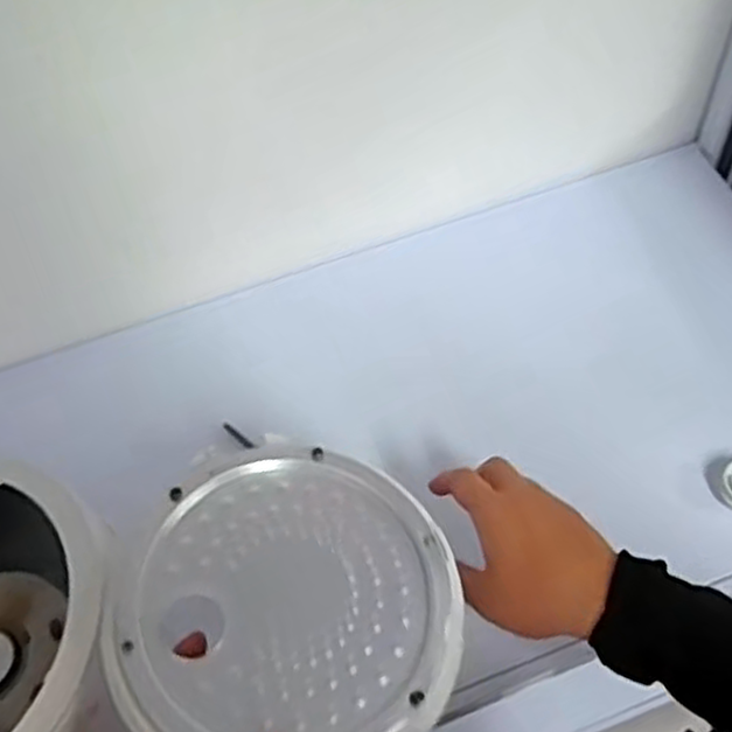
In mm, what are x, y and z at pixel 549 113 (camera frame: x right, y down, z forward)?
(197, -271, 861)

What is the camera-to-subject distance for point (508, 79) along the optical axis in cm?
84.9

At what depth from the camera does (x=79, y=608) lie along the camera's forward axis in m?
0.484

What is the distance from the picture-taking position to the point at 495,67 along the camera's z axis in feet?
2.772

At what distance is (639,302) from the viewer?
794mm

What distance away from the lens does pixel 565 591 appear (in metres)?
0.507

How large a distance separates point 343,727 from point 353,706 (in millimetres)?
12

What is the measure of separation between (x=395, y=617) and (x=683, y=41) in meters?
0.598

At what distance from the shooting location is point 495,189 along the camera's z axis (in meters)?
0.915

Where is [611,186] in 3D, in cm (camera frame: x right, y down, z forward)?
(24.1, -17.7, 79.2)

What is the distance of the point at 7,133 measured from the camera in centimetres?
83.9

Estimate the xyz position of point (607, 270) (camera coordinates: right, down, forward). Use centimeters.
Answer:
(23.7, -9.5, 79.8)

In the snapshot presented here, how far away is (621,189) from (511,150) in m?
0.154

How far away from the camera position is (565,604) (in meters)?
0.504

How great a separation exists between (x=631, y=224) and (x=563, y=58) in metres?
0.190

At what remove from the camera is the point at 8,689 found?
1.854 ft
